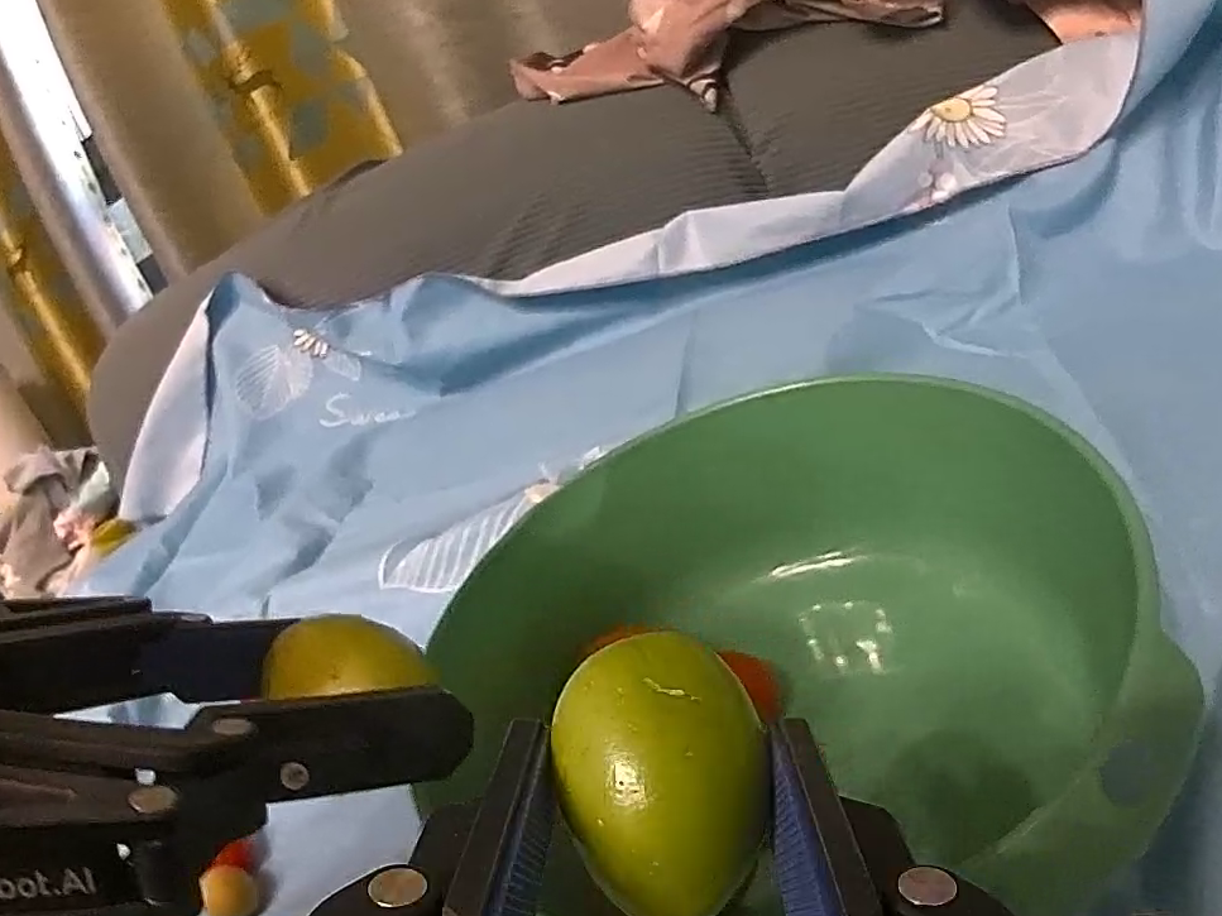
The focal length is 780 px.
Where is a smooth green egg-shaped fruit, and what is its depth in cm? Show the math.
Position in the image: (661, 771)
Endpoints: (563, 806), (765, 761)
Apparent span = √((765 - 563)² + (806 - 761)²) = 207 px
True span ≈ 2.9 cm
Depth = focal length × true span / apparent span = 780 × 2.9 / 207 = 10.9 cm
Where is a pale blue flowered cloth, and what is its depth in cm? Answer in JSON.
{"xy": [1159, 298], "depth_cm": 37.5}
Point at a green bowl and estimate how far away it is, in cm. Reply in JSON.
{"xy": [942, 571], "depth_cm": 25.8}
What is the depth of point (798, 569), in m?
0.287
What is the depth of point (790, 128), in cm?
52.9
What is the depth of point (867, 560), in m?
0.276
